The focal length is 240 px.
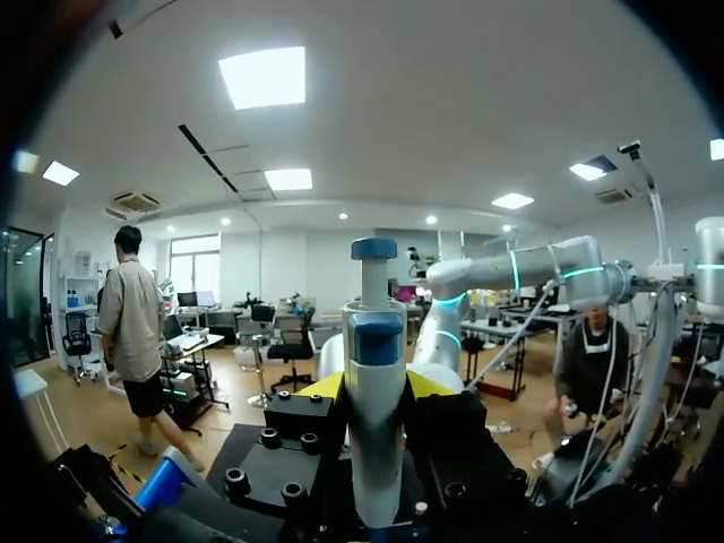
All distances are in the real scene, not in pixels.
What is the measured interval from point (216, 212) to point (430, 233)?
485.9cm

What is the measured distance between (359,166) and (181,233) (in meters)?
4.44

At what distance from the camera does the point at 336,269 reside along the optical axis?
17.061 ft

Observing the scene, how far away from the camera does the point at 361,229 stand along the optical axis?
5.40 m

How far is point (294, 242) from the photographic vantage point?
5.03 meters

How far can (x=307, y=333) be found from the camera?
262.5 cm

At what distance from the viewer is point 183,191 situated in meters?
2.50

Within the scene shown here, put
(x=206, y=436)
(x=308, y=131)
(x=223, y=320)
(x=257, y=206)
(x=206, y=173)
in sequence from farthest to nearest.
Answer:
1. (x=223, y=320)
2. (x=257, y=206)
3. (x=206, y=173)
4. (x=308, y=131)
5. (x=206, y=436)

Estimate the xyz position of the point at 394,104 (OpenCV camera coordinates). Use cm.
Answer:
(17.4, -147.8, 158.7)

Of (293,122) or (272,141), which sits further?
(272,141)

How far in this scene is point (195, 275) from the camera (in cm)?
461.3

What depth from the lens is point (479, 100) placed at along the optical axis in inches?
55.12

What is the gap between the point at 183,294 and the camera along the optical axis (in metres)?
4.47

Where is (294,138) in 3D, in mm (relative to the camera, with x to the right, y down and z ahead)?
(-778, -1431, 1981)

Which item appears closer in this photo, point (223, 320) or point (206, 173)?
point (206, 173)

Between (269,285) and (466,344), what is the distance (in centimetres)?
409.8

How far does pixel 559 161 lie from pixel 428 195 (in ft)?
7.33
